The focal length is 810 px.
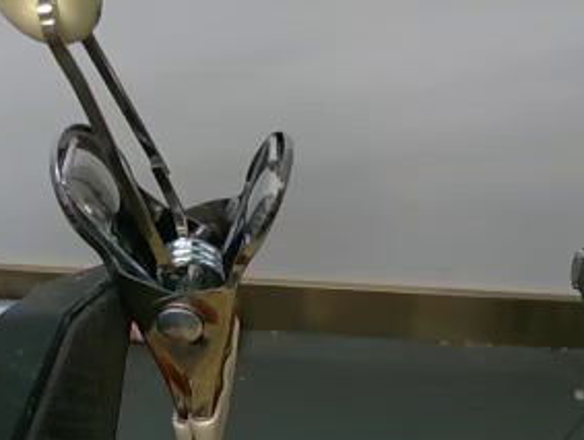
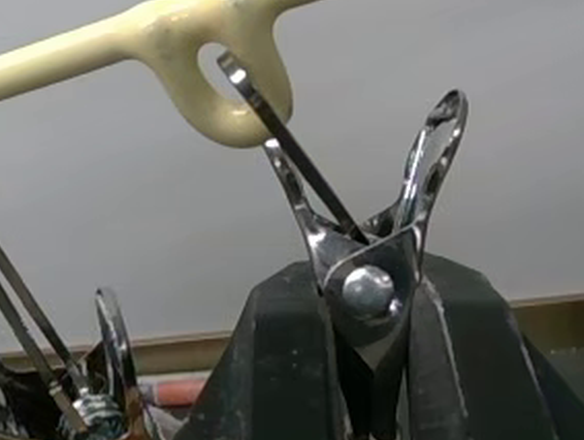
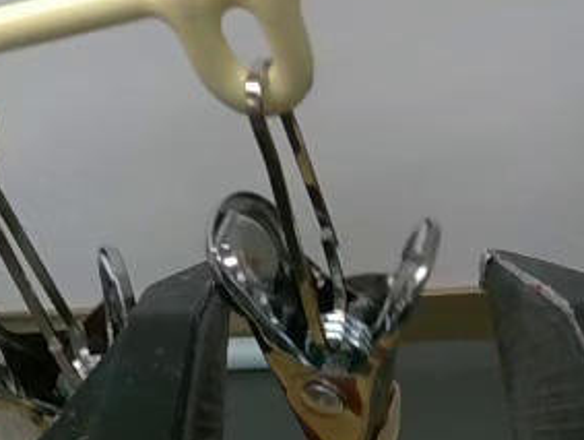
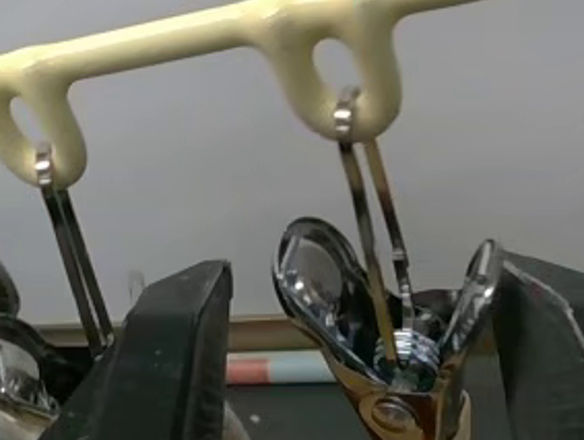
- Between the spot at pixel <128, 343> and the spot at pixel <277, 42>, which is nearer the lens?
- The spot at pixel <128, 343>
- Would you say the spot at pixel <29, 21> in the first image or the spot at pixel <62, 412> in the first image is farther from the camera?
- The spot at pixel <29, 21> in the first image
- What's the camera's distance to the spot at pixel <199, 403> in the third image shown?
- Approximately 7.6 centimeters
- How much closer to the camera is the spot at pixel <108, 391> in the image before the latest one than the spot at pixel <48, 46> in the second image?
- 5.0 centimeters
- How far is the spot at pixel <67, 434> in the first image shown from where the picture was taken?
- Approximately 7.5 centimeters
